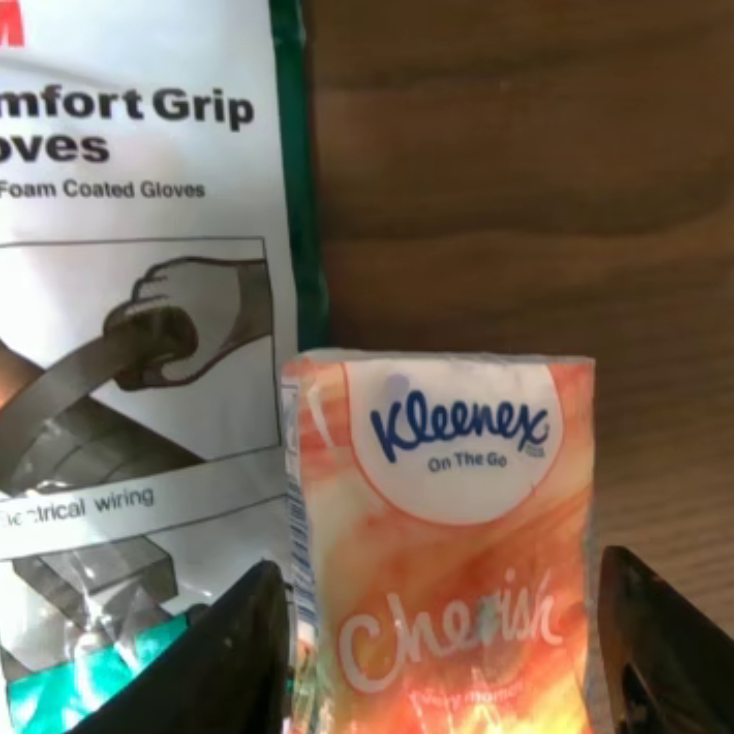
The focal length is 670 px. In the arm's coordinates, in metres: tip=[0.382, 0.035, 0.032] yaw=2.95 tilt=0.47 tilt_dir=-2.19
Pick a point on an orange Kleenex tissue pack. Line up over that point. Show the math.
Orange Kleenex tissue pack: pixel (441, 443)
Going straight down, the gripper lands at: (418, 601)
Offset right in the picture ≈ 0.004 m
Offset up in the picture ≈ 0.023 m
Picture right, in the arm's axes = (cos(yaw), sin(yaw)) = (cos(2.95), sin(2.95)) = (-0.982, 0.190)
Picture up, in the arm's axes = (-sin(yaw), cos(yaw)) = (-0.190, -0.982)
Move = offset right × picture right + offset up × picture up = 0.004 × (-0.982, 0.190) + 0.023 × (-0.190, -0.982) = (-0.008, -0.022) m
Target = tip + move = (0.382, 0.035) + (-0.008, -0.022) = (0.374, 0.013) m
Length of the move = √((-0.008)² + (-0.022)²) = 0.023 m
Lined up before the move (within 0.02 m)? 0.023 ≥ 0.02, so no
